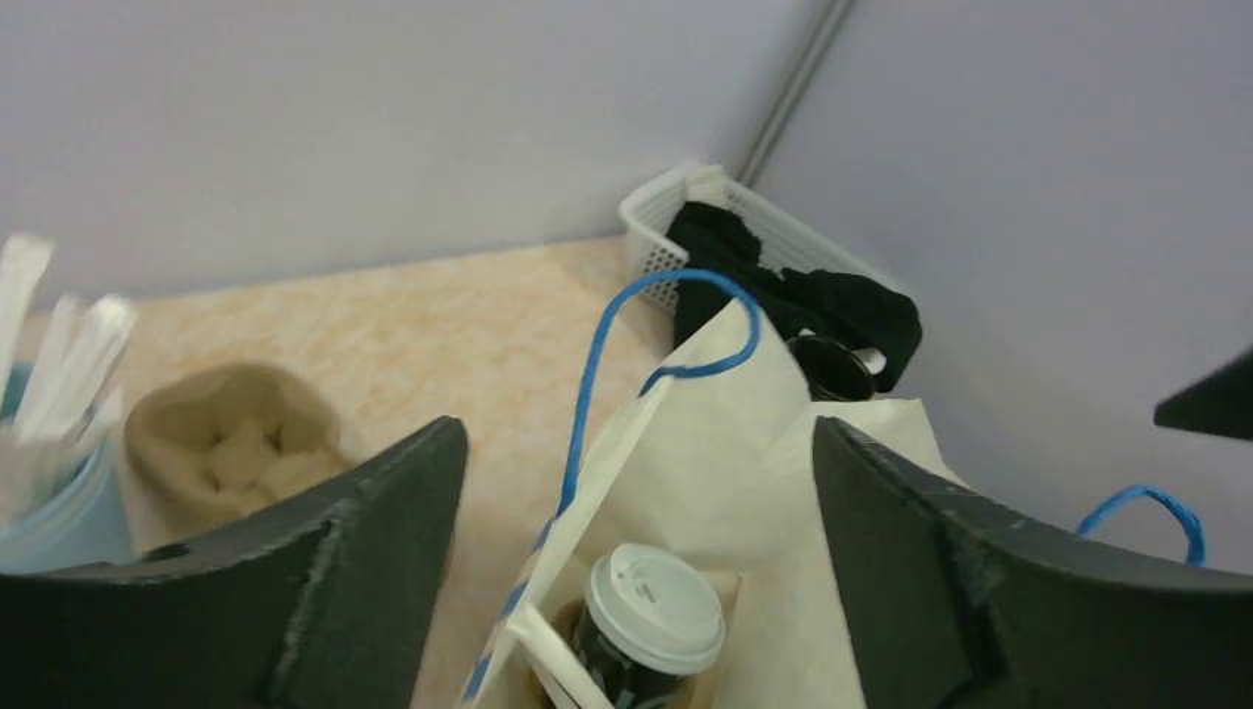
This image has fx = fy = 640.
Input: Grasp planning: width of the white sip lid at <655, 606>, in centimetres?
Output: 8.4 cm
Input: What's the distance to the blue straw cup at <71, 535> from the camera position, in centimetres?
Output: 27.8 cm
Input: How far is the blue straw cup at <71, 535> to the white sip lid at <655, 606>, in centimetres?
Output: 28.0 cm
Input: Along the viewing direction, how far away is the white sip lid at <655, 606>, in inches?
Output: 14.2 in
